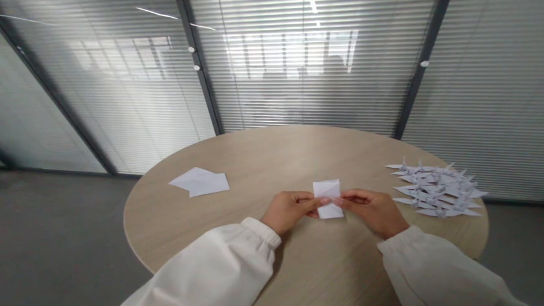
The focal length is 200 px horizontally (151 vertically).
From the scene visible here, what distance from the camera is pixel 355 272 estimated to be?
0.276 metres

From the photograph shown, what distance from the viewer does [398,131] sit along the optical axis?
109.9 cm

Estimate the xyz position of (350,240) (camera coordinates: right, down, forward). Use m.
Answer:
(0.129, 0.191, 0.323)

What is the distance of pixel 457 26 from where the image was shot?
77.4 centimetres

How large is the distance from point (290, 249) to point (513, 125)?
1.446m

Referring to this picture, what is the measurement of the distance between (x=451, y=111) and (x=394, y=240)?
44.68 inches

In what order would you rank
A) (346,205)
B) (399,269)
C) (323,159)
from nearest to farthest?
(399,269)
(346,205)
(323,159)

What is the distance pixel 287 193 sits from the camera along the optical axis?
335 millimetres

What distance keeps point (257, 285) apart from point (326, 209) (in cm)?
16.3

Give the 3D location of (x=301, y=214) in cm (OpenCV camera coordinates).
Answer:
(4.7, 12.6, 31.1)

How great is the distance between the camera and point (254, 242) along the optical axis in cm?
26.8

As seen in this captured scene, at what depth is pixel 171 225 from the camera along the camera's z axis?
39.7 centimetres

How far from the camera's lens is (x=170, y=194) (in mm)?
491

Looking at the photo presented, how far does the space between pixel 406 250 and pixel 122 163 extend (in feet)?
7.718

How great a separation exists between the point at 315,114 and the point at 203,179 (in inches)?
63.23

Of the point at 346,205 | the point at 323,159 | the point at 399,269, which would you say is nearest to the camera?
the point at 399,269

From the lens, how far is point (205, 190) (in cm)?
49.9

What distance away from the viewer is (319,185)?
1.073 ft

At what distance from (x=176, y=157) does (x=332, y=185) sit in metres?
0.544

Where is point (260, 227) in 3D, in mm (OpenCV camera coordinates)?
(-15, 140, 292)

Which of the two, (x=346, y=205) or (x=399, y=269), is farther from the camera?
(x=346, y=205)
